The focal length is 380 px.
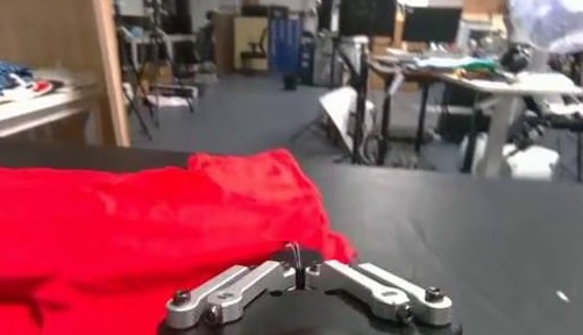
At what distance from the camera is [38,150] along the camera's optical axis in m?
0.555

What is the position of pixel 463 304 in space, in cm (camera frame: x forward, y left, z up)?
(28.0, -12.4, -9.9)

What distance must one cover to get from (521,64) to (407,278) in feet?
7.621

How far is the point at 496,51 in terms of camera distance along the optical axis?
2643 mm

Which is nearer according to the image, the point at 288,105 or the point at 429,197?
the point at 429,197

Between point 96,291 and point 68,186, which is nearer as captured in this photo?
point 96,291

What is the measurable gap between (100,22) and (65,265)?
33.11 inches

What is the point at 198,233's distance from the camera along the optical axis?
0.318m

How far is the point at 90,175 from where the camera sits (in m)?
0.448

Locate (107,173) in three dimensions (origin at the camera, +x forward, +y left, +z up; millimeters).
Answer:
(458, 225, -8)

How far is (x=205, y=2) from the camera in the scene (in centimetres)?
719.7

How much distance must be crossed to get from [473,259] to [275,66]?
7466 millimetres

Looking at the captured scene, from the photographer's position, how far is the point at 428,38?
363.5 cm

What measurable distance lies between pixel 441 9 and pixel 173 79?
3532 millimetres

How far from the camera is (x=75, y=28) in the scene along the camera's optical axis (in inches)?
52.28

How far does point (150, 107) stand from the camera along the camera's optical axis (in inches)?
161.60

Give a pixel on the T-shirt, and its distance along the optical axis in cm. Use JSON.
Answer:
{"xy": [77, 234], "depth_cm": 31.4}

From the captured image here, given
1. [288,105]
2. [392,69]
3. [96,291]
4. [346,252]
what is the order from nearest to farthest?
[96,291] < [346,252] < [392,69] < [288,105]
